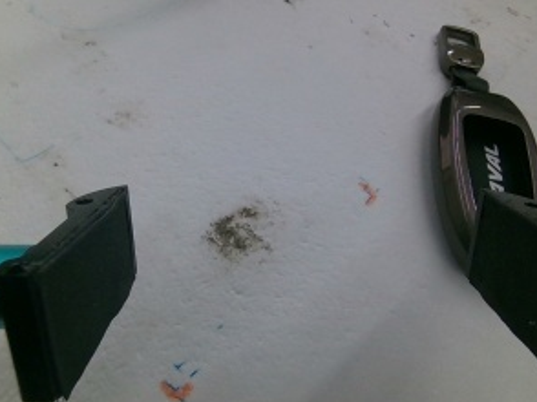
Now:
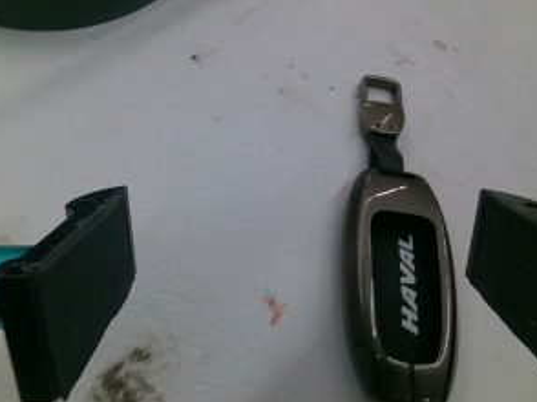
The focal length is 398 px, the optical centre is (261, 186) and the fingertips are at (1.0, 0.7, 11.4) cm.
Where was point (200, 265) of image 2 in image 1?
[299, 152]
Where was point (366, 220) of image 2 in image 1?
[458, 120]
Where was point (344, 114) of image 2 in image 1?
[425, 55]
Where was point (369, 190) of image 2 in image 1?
[458, 103]
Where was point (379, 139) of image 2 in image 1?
[461, 71]
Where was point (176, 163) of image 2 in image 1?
[274, 76]
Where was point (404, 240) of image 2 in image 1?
[490, 147]
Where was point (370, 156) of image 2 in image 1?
[453, 83]
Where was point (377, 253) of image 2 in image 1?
[469, 146]
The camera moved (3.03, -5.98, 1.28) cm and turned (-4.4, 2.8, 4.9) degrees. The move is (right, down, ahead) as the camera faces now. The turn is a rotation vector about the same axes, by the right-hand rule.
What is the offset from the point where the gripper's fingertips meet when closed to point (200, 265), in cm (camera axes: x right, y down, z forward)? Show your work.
Match in image 1: (299, 152)
Lens distortion: small
Without the rotation = (299, 152) rotated by (4.4, -2.8, -4.9) degrees = (275, 119)
Shift in y = 119 - 265 = -146 px
Pixels from centre = 119 - 186 = -67 px
Depth = (focal length * move down - pixels from centre * move ahead) / shift = (398 * (-5.98) - (-67) * 1.28) / (-146) = (-2380.04 - (-85.76)) / (-146) = -2294.28 / (-146) = 15.7 cm
Right of the camera = (x - centre x) * depth / focal length = (200 - 261) * 15.7 / 398 = -2.4 cm
Down from the camera = (y - centre y) * depth / focal length = (265 - 186) * 15.7 / 398 = 3.1 cm
Offset = (right, down, depth) - fingertips = (-2.4, 3.1, 15.7) - (1.0, 0.7, 11.4) = (-3.4, 2.4, 4.3) cm
Would the fingertips close on that exact spot? no
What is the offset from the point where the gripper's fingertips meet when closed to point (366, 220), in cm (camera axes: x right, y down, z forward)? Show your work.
Match in image 1: (458, 120)
Lens distortion: small
Without the rotation = (458, 120) rotated by (4.4, -2.8, -4.9) degrees = (430, 74)
Shift in y = 74 - 220 = -146 px
Pixels from centre = 74 - 186 = -112 px
Depth = (focal length * move down - pixels from centre * move ahead) / shift = (398 * (-5.98) - (-112) * 1.28) / (-146) = (-2380.04 - (-143.36)) / (-146) = -2236.68 / (-146) = 15.3 cm
Right of the camera = (x - centre x) * depth / focal length = (366 - 261) * 15.3 / 398 = 4.0 cm
Down from the camera = (y - centre y) * depth / focal length = (220 - 186) * 15.3 / 398 = 1.3 cm
Offset = (right, down, depth) - fingertips = (4.0, 1.3, 15.3) - (1.0, 0.7, 11.4) = (3.0, 0.6, 3.9) cm
Would the fingertips close on that exact spot? no
